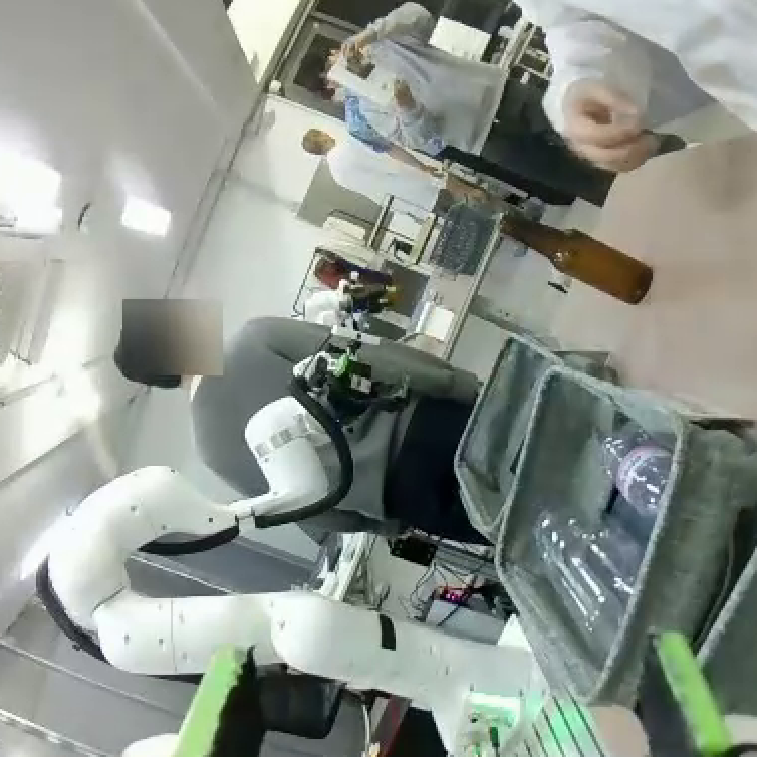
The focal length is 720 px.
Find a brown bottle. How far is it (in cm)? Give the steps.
Position in the image: (577, 254)
Opposite edges: (503, 217), (647, 289)
Apparent size = sqrt((647 - 503)^2 + (289 - 217)^2) = 161 px
True size ≈ 19.2 cm
Distance from the camera = focal length * true size / apparent size = 720 * 19.2 / 161 = 85.9 cm
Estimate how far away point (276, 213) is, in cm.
560.9
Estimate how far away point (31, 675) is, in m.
3.77
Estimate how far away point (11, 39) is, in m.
2.02
